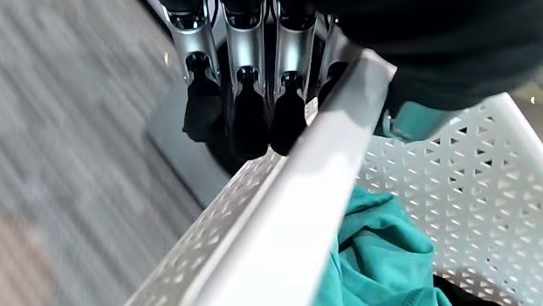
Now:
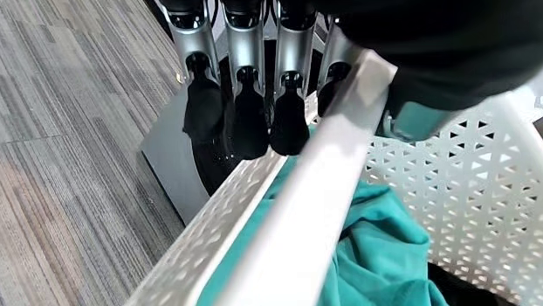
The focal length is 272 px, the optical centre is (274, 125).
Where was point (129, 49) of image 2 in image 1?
[116, 32]
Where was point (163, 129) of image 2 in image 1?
[168, 110]
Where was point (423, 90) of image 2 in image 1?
on the gripper
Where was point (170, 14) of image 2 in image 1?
on the gripper
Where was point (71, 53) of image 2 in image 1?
[62, 40]
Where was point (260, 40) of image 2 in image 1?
on the gripper
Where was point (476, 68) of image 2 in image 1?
on the gripper
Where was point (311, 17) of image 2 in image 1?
on the gripper
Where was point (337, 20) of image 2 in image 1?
on the gripper
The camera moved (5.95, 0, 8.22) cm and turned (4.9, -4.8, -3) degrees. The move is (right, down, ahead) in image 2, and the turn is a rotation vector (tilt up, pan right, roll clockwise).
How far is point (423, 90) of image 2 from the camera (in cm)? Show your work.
Match in image 1: it moves with the camera, so can't triangulate
Depth ≈ 7.8 cm
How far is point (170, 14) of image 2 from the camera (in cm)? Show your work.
Match in image 1: it moves with the camera, so can't triangulate
Depth ≈ 10.2 cm
